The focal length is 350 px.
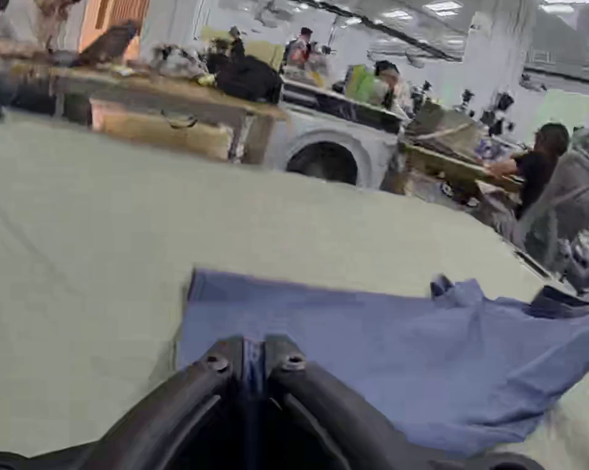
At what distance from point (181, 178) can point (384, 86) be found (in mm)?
1163

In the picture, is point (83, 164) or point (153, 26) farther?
point (153, 26)

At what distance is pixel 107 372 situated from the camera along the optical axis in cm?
29.9

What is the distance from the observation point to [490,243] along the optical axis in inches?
45.69

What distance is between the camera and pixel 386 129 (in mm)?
1506

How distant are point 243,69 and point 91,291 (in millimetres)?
1107

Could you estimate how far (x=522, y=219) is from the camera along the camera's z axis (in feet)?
4.913

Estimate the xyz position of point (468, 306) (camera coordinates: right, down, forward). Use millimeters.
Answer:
(320, 137, 601)

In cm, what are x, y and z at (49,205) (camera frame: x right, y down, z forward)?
(-41.1, -3.9, 49.6)

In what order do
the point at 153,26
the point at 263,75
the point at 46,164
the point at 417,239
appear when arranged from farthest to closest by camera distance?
1. the point at 153,26
2. the point at 263,75
3. the point at 417,239
4. the point at 46,164

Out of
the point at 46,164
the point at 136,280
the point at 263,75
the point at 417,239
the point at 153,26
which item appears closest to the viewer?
the point at 136,280

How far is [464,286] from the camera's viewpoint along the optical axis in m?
0.652

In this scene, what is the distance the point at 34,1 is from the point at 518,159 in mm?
2578

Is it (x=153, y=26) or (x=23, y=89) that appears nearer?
(x=23, y=89)

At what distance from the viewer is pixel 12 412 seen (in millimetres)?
213

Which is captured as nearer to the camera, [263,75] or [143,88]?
[143,88]

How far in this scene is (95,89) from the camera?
1.103 metres

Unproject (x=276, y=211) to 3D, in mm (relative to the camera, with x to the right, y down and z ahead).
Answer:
(-41, -55, 825)

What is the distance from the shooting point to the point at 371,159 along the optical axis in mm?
1562

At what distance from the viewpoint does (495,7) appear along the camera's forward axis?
16.641 feet

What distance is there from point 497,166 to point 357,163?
82.5cm

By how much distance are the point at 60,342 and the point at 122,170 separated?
0.539m

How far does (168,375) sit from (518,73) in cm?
772.7
